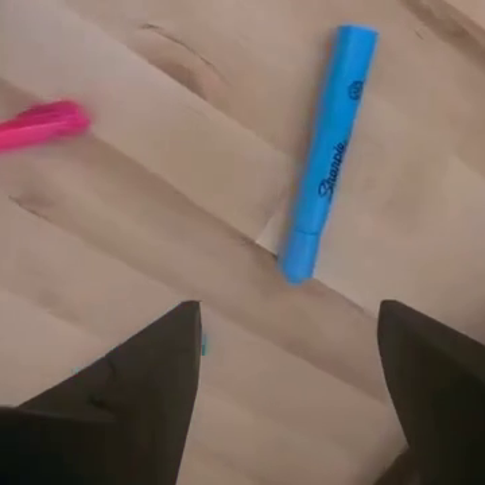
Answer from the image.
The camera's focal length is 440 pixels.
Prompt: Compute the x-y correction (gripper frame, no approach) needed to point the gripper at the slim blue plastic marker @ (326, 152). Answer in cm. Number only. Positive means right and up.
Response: (+2.3, +2.5)

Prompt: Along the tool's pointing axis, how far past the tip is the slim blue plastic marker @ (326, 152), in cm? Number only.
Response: 10.7

